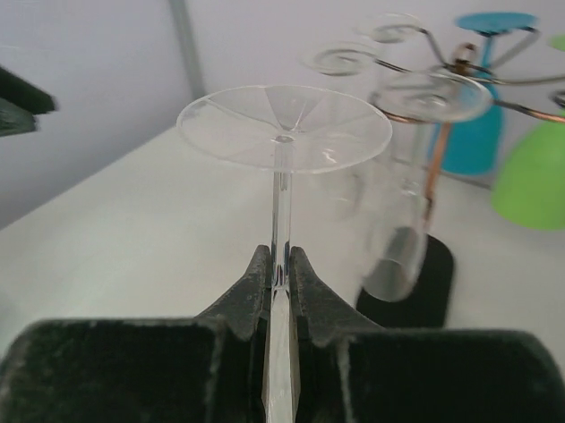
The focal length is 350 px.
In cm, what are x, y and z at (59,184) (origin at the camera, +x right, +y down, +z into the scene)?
(-51.7, -6.2, 80.9)

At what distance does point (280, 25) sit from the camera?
760 mm

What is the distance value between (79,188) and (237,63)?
1.587 ft

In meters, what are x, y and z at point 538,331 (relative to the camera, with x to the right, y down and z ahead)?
(0.339, 0.159, 0.454)

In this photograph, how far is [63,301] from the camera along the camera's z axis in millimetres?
539

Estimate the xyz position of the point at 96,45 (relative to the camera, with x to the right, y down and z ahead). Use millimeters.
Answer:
(-409, -366, 766)

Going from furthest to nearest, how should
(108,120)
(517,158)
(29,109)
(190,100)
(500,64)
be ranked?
(190,100) → (108,120) → (500,64) → (517,158) → (29,109)

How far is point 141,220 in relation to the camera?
0.664m

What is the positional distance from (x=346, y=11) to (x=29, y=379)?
29.89 inches

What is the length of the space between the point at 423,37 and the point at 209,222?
50.7cm

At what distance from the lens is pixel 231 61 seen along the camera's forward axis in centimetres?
90.6

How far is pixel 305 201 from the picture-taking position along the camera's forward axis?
2.209 ft

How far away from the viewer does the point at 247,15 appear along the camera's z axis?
793 mm

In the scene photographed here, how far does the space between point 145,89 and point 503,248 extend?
874mm

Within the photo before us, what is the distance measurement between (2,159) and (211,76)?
1.757 ft

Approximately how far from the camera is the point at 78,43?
73.5 cm

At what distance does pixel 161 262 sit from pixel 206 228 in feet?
0.323

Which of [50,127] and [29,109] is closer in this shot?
[29,109]

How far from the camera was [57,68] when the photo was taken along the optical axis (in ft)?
2.367

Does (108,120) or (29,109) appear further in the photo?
(108,120)

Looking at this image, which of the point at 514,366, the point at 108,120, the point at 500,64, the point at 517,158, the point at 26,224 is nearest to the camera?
the point at 514,366

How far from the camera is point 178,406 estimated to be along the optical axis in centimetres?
3.4

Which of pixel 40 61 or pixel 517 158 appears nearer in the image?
pixel 517 158
